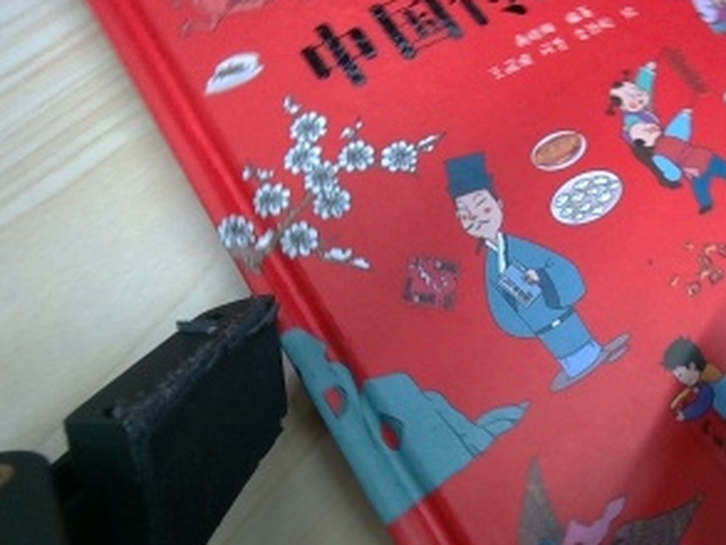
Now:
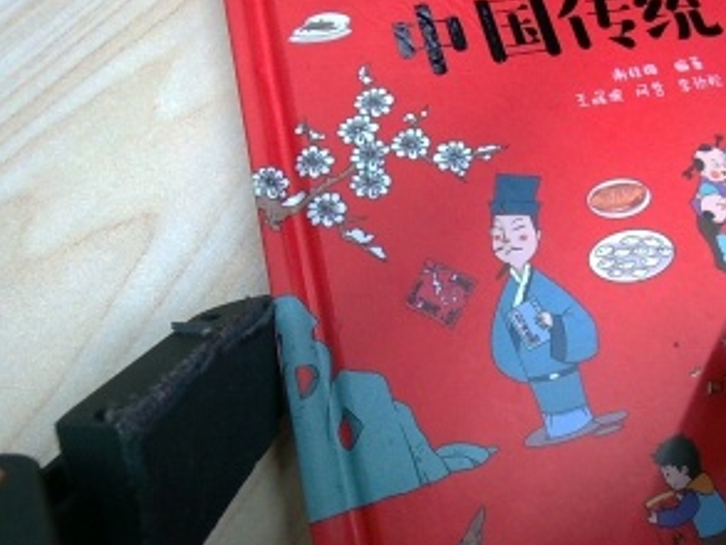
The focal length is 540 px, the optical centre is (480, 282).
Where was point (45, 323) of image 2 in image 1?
[182, 237]
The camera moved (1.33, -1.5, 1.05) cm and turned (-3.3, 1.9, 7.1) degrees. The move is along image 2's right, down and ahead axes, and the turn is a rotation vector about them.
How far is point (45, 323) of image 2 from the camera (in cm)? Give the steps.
Match in image 1: (182, 237)
Lens distortion: small
Corrected for the turn = (182, 237) rotated by (3.3, -1.9, -7.1) degrees = (151, 244)
Disparity in x = 151 - 45 = 106 px
Pixels from centre = 151 - 480 = -329 px
Depth = (focal length * move right - pixels from centre * move ahead) / disparity = (540 * 1.33 - (-329) * 1.05) / 106 = (718.2 - (-345.45)) / 106 = 1063.65 / 106 = 10.0 cm
